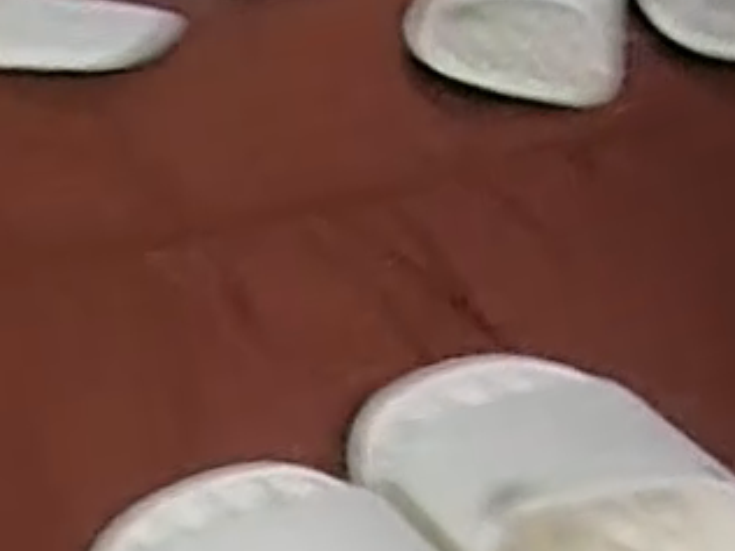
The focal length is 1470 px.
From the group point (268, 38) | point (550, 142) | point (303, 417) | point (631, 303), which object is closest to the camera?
point (303, 417)

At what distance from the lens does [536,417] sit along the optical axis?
0.49m

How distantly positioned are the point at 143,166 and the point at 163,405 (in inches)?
6.38

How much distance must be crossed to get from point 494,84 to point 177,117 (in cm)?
15.5

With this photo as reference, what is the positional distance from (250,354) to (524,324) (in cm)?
11.2

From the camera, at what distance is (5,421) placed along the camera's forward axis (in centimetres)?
51.9

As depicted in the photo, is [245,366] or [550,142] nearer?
[245,366]

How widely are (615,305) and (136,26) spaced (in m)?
0.31

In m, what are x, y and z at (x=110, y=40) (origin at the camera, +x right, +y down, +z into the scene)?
(-0.130, -0.119, 0.756)

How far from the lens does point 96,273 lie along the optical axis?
1.915 ft

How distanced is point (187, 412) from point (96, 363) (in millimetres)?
39

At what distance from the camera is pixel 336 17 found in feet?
2.57

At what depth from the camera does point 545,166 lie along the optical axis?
2.197 feet

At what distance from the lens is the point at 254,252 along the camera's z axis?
59.9 centimetres

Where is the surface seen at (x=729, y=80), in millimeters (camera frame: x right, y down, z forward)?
(184, -99, 749)

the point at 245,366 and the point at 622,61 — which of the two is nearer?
the point at 245,366

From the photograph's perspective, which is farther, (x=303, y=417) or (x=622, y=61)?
(x=622, y=61)

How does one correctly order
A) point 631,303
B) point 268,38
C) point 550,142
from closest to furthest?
point 631,303 < point 550,142 < point 268,38

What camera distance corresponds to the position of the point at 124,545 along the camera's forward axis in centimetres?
46.2

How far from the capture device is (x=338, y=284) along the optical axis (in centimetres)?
59.1

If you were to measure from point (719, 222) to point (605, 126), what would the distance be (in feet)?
0.30

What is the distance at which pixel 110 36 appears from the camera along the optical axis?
2.486 ft

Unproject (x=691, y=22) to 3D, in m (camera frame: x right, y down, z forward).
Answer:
(0.166, -0.129, 0.753)
